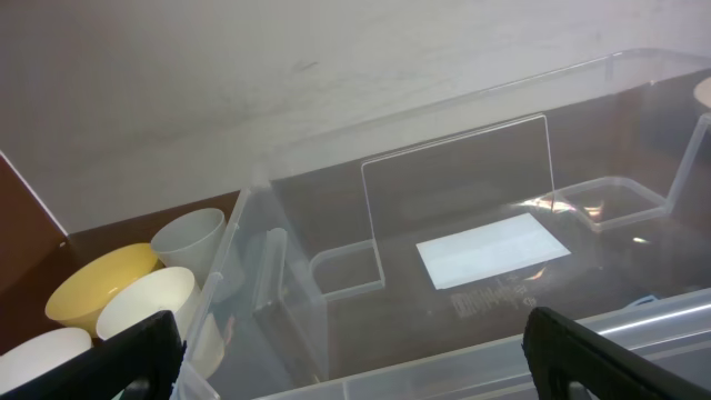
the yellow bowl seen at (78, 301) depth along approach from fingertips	23.9 cm.
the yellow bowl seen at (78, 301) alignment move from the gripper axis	Left 31.4 cm and down 20.6 cm.
